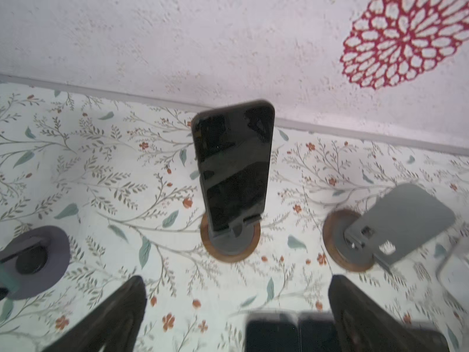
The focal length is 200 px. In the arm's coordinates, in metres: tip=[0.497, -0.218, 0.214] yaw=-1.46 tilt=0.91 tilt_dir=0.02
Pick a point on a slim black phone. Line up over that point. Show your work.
Slim black phone: at (232, 131)
Going straight down, the gripper lands at: (221, 279)
Error right in the image ≈ -0.002 m
Error up in the image ≈ 0.105 m
Image right, in the arm's axes = (cos(yaw), sin(yaw)) = (cos(-1.46), sin(-1.46)) = (0.111, -0.994)
Image up, in the arm's axes = (-sin(yaw), cos(yaw)) = (0.994, 0.111)
Move = error right * image right + error up * image up = -0.002 * (0.111, -0.994) + 0.105 * (0.994, 0.111) = (0.104, 0.014) m
New position = tip + move = (0.497, -0.218) + (0.104, 0.014) = (0.601, -0.204) m
Length of the move = sqrt(0.104^2 + 0.014^2) = 0.105 m
Already lined up (within 0.02 m)? 0.105 >= 0.02, so no
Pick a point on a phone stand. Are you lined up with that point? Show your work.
Phone stand: at (407, 216)
Going straight down, the gripper lands at: (221, 279)
Error right in the image ≈ 0.215 m
Error up in the image ≈ 0.062 m
Image right, in the arm's axes = (cos(yaw), sin(yaw)) = (cos(-1.46), sin(-1.46)) = (0.111, -0.994)
Image up, in the arm's axes = (-sin(yaw), cos(yaw)) = (0.994, 0.111)
Move = error right * image right + error up * image up = 0.215 * (0.111, -0.994) + 0.062 * (0.994, 0.111) = (0.085, -0.207) m
New position = tip + move = (0.497, -0.218) + (0.085, -0.207) = (0.582, -0.425) m
Length of the move = sqrt(0.085^2 + (-0.207)^2) = 0.224 m
Lined up (within 0.02 m)? 0.224 >= 0.02, so no
